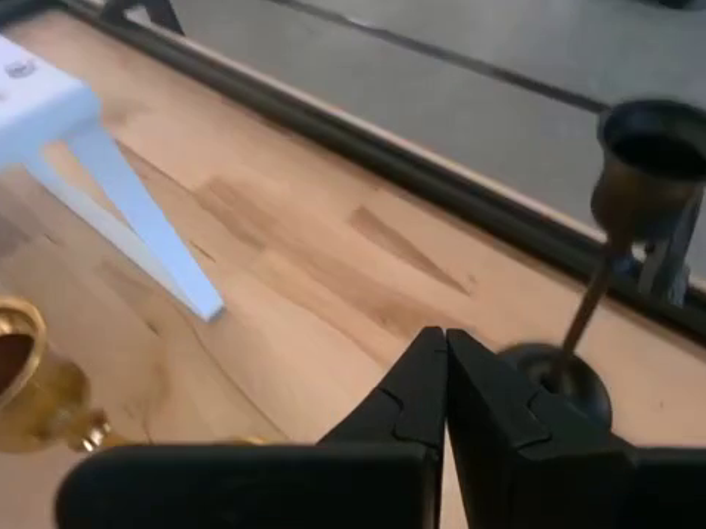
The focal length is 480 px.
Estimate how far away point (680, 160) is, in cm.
12.5
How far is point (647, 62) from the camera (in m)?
1.88
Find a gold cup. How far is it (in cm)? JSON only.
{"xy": [39, 387], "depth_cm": 10.2}
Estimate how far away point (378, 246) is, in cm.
31.7
